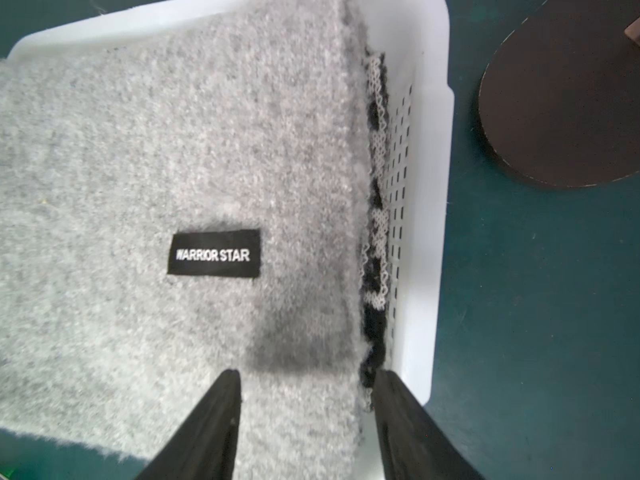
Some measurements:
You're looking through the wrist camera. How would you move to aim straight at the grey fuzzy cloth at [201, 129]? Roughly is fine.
left: 5cm; up: 7cm
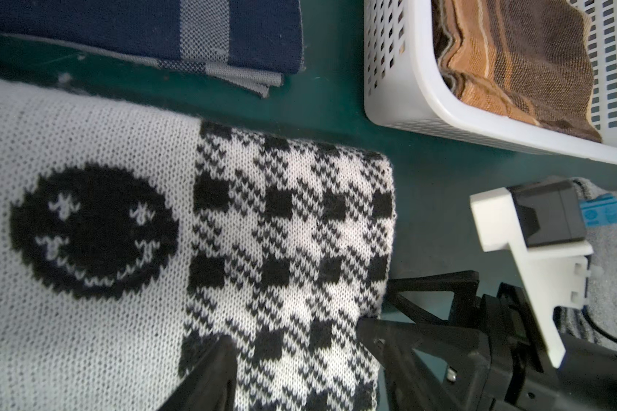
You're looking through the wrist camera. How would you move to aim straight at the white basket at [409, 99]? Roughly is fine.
right: 6cm; up: 8cm
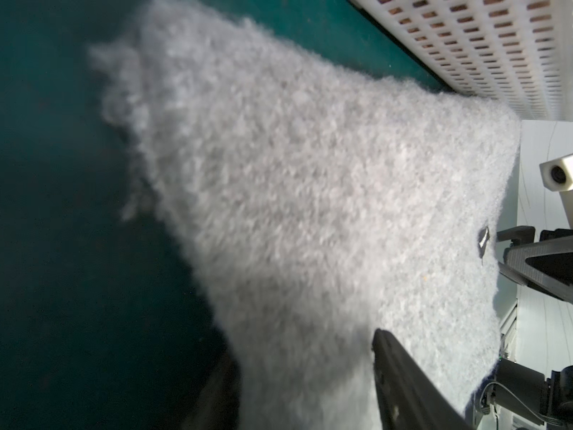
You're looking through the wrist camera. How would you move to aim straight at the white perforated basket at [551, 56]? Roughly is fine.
right: 13cm; up: 10cm
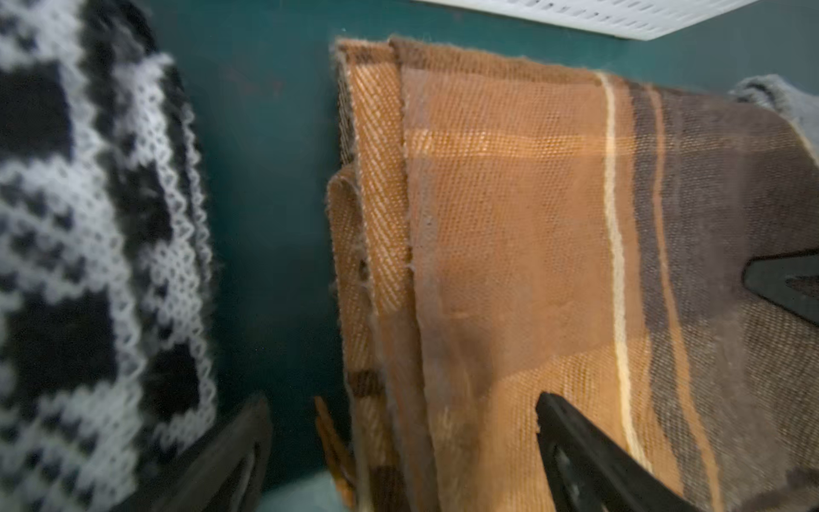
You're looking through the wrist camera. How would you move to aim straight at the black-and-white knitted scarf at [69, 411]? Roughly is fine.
left: 7cm; up: 4cm
